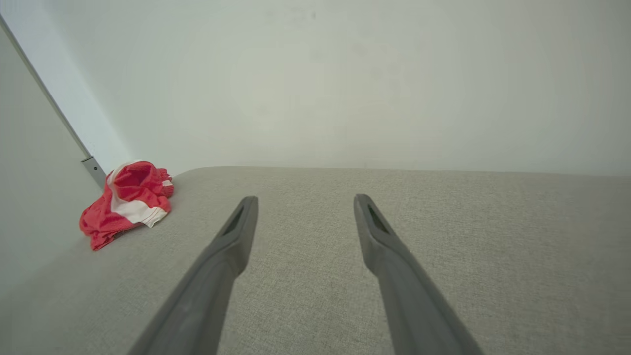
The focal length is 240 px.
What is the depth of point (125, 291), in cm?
26.1
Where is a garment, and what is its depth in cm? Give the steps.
Location: (125, 202)
Opposite edges: (79, 220), (171, 181)
Size in the image = sqrt((171 - 79)**2 + (220 - 181)**2) = 100 px
Real size ~ 17.4 cm
Distance = focal length * real size / size in the image = 240 * 17.4 / 100 = 41.8 cm
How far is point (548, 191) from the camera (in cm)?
24.1
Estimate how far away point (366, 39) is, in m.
0.426
